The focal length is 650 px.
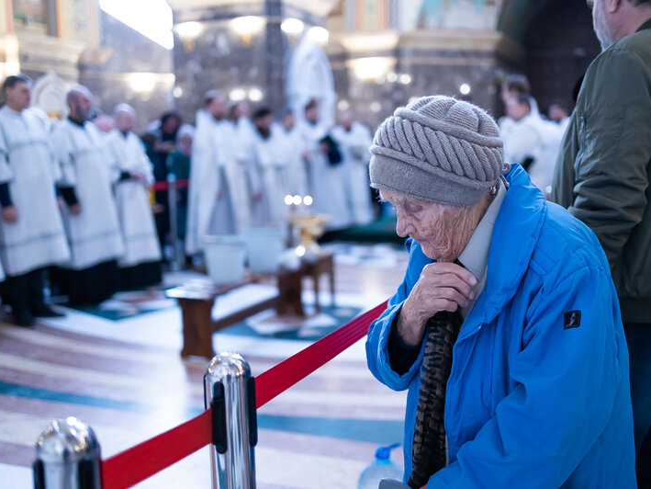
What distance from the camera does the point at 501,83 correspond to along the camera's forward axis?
44.0 feet

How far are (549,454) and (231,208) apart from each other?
7.68 metres

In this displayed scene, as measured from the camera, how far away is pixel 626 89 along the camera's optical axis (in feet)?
6.01

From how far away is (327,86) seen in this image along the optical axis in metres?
11.1

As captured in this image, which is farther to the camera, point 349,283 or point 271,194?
point 271,194

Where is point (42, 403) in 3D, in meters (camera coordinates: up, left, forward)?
(-0.91, 1.61, 3.71)

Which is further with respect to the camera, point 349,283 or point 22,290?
point 349,283

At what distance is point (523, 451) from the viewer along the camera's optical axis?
124 centimetres

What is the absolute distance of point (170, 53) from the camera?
13576 millimetres

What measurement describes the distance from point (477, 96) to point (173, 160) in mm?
6657

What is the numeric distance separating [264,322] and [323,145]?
518 cm

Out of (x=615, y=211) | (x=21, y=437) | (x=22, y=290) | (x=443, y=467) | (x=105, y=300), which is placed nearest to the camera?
(x=443, y=467)

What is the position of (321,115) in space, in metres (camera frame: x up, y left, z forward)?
(2.25, 0.06, 11.41)

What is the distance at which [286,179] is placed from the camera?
30.9 ft

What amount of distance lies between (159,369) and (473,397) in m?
3.32

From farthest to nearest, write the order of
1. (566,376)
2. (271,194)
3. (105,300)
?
1. (271,194)
2. (105,300)
3. (566,376)

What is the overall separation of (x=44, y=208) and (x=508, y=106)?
4555 mm

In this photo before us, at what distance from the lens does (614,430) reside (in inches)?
53.5

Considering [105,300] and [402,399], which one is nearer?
[402,399]

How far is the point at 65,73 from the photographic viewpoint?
772 centimetres

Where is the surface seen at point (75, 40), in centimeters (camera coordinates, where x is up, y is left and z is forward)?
(250, 307, 802)

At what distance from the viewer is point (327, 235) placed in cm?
1092

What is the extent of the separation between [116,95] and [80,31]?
3.57 meters
